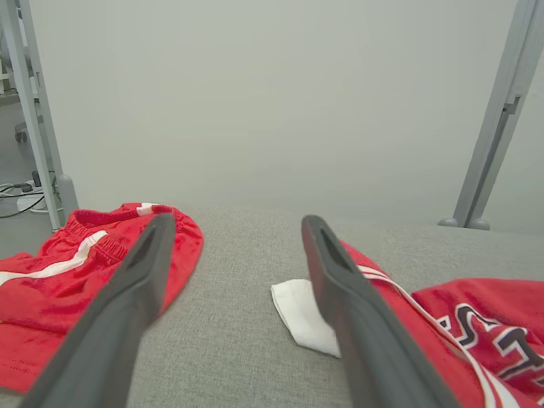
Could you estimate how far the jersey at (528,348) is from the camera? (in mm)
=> 181mm
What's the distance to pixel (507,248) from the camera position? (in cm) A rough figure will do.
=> 40cm
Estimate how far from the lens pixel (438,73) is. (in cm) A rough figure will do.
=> 62cm
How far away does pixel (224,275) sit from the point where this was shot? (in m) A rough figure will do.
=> 0.32m
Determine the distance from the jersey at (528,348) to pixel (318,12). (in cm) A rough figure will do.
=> 60cm
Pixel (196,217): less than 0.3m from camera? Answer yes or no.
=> no
